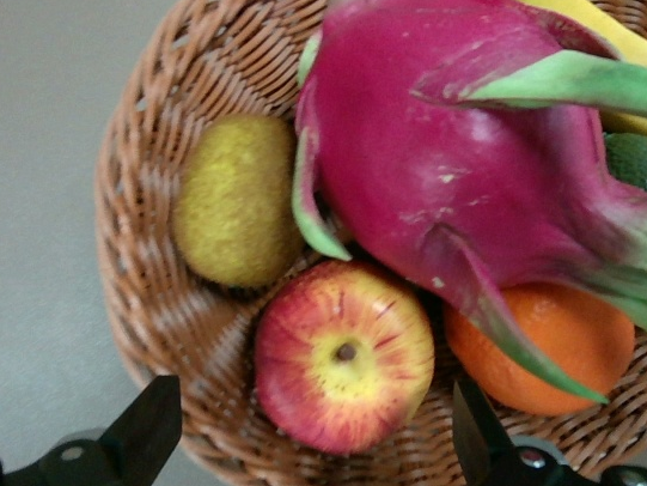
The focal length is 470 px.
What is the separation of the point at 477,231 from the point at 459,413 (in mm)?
56

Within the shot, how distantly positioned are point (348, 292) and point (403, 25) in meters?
0.089

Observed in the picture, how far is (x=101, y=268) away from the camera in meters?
0.166

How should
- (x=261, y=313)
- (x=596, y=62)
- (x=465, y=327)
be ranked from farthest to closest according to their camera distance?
(x=261, y=313) → (x=465, y=327) → (x=596, y=62)

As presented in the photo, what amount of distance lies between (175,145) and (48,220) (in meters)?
0.093

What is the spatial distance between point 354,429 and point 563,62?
0.134 m

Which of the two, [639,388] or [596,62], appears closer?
[596,62]

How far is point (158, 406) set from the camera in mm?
136

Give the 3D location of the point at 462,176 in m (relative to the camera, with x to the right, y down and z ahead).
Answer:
(0.039, -0.019, 0.127)

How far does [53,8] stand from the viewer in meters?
0.225

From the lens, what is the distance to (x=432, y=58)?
0.130 m

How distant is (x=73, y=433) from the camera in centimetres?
23.1

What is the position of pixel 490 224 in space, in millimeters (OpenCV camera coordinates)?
(48, -5, 131)

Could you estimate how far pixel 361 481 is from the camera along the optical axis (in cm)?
18.6

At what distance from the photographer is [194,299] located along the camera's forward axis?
18.9cm

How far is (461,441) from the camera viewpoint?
0.456ft

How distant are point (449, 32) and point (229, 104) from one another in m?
0.097

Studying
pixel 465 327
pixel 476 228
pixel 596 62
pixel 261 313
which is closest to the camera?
pixel 596 62

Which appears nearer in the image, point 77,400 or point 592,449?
point 592,449

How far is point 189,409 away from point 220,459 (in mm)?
22

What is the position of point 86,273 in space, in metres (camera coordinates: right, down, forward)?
(-0.115, 0.015, 0.231)

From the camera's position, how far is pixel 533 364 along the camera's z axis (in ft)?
0.431
